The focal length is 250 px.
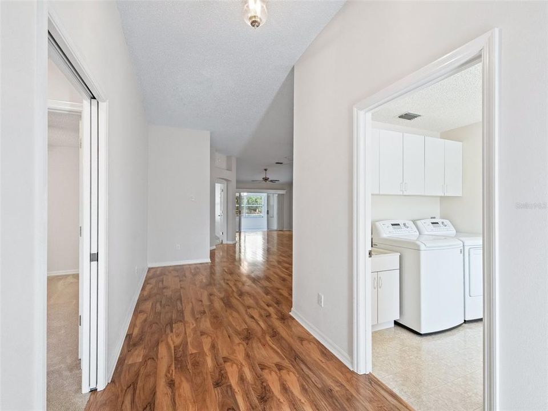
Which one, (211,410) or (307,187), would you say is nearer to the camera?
(211,410)

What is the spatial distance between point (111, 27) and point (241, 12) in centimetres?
99

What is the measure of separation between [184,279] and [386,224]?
3240 millimetres

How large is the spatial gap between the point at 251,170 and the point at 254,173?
2.04ft

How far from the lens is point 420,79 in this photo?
4.55 feet

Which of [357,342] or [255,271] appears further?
[255,271]

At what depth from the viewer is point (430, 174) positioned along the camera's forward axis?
3.17 metres

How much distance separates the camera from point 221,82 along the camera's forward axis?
3.30m

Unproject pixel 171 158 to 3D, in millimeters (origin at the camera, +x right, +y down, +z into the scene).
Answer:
(-2072, -941, 5133)

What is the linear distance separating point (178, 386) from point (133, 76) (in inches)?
121

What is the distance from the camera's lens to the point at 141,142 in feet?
12.7

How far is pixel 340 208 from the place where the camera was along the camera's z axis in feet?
6.86

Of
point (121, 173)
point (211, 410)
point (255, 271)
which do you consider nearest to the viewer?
point (211, 410)

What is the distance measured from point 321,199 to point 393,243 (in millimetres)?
1051

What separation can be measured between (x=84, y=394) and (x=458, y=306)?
328 cm

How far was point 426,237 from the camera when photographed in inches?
112

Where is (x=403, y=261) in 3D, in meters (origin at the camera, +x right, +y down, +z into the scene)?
(1.33, 0.57, 2.61)

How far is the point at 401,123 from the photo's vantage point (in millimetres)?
3404

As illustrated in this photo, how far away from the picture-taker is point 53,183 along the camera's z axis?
428 centimetres

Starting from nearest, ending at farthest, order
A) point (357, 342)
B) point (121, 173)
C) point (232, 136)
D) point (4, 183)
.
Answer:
point (4, 183)
point (357, 342)
point (121, 173)
point (232, 136)

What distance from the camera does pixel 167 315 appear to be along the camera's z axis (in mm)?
2844

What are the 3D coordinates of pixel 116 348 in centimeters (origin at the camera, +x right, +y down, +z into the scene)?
(-125, 114, 202)

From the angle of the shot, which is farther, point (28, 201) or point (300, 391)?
point (300, 391)
